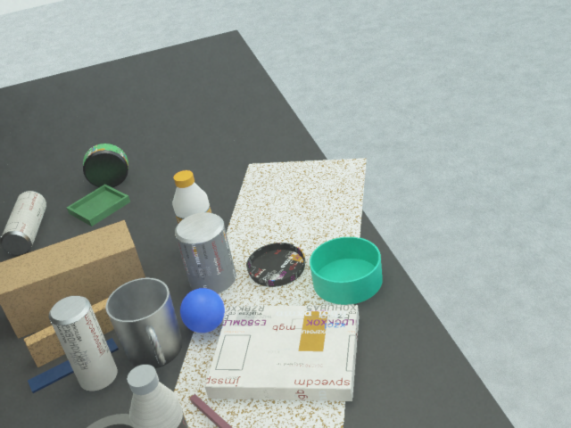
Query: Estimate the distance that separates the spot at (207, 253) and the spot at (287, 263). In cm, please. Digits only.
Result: 14.5
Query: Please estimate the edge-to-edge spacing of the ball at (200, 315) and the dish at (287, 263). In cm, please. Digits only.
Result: 7.6
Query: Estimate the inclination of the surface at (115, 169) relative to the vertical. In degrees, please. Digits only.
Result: 0
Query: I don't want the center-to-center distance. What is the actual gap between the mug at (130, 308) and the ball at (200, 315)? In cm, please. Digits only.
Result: 0.7
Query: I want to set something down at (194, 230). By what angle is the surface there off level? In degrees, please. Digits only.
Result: 0
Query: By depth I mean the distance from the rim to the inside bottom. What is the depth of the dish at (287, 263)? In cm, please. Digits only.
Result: 1.2
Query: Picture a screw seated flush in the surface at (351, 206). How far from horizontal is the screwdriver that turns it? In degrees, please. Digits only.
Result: 90
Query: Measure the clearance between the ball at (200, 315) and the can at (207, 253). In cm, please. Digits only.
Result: 3.1
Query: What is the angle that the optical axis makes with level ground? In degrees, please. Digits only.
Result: 35
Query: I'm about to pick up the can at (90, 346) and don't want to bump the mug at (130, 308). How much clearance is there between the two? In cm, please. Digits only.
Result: 1.6
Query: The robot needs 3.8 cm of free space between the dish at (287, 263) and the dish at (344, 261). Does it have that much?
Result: Nope.
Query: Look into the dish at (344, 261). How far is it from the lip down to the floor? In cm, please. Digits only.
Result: 4.1
